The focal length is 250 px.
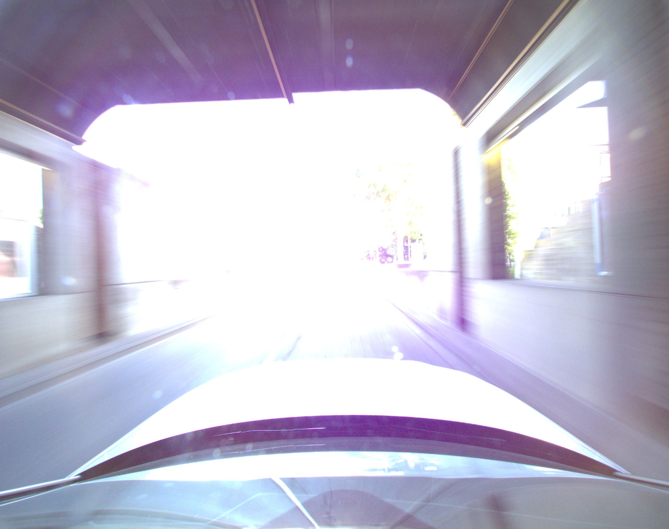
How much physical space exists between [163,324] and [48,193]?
145 inches

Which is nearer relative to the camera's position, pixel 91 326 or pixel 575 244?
pixel 575 244

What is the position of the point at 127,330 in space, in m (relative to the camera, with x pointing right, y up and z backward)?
(-4.75, -1.50, -5.62)

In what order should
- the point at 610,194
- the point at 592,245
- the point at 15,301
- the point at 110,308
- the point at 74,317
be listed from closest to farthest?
the point at 610,194 → the point at 592,245 → the point at 15,301 → the point at 74,317 → the point at 110,308

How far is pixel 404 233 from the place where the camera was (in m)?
24.0

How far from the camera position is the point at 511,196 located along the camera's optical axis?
4.23 meters

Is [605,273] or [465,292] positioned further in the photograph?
[465,292]

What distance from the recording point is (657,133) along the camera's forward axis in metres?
1.88

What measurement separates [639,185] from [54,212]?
774 cm

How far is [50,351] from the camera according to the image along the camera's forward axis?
4151 mm

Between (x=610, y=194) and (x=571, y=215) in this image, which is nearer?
(x=610, y=194)

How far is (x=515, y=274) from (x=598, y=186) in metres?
2.26

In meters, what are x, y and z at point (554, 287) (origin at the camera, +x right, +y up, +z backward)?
(2.40, -0.27, -2.79)

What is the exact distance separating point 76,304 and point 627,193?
7.79 m

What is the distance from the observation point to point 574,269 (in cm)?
248

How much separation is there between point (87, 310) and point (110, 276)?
818 mm

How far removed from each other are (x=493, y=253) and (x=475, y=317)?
115 cm

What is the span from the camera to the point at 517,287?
10.9ft

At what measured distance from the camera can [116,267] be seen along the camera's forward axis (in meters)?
5.42

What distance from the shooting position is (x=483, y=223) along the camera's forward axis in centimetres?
423

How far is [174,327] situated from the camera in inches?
258

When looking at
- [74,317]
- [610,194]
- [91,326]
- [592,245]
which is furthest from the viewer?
[91,326]

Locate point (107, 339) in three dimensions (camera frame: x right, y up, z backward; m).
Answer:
(-5.00, -1.62, -5.40)
